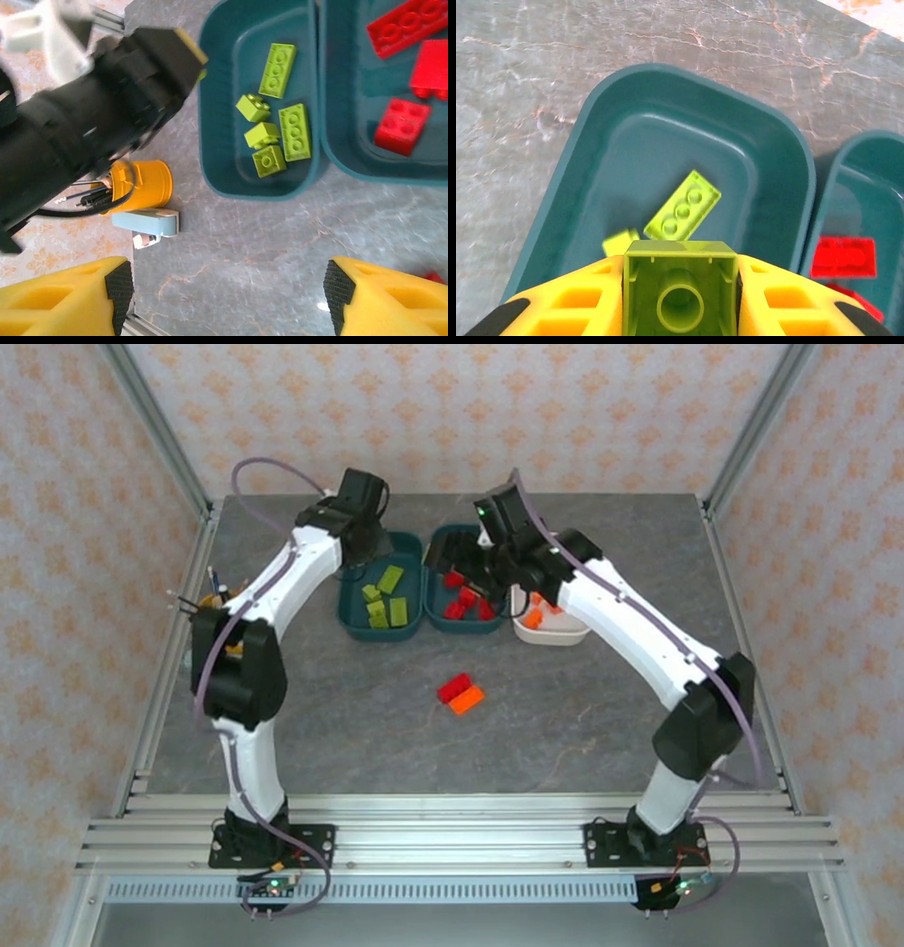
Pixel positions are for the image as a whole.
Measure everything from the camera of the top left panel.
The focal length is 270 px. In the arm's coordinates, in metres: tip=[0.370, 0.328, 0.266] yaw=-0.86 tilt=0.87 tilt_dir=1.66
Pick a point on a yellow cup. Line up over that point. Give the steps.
Yellow cup: at (142, 185)
Where the gripper would land: (398, 201)
Offset right in the picture ≈ -0.360 m
Offset up in the picture ≈ 0.005 m
Picture right, in the arm's axes = (cos(yaw), sin(yaw)) = (cos(-0.86), sin(-0.86)) = (0.652, -0.758)
Picture up, in the arm's axes = (-sin(yaw), cos(yaw)) = (0.758, 0.652)
Move = offset right × picture right + offset up × picture up = -0.360 × (0.652, -0.758) + 0.005 × (0.758, 0.652) = (-0.231, 0.276) m
Goal = tip + move = (0.370, 0.328) + (-0.231, 0.276) = (0.139, 0.604) m
Length of the move = √((-0.231)² + 0.276²) = 0.360 m
Already lined up (within 0.02 m)? 0.360 ≥ 0.02, so no
